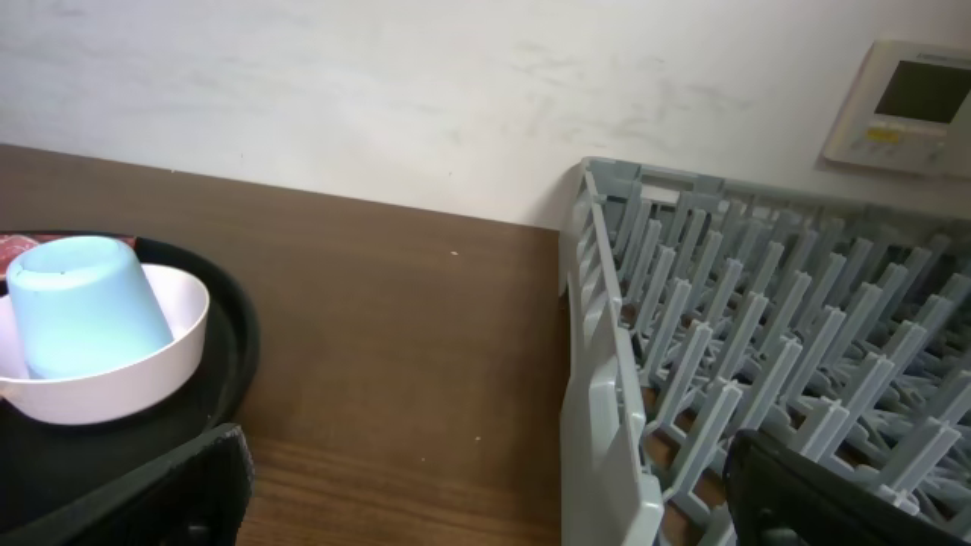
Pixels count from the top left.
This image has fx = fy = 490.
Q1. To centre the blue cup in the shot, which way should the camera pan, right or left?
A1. left

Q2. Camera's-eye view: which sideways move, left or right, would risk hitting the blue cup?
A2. left

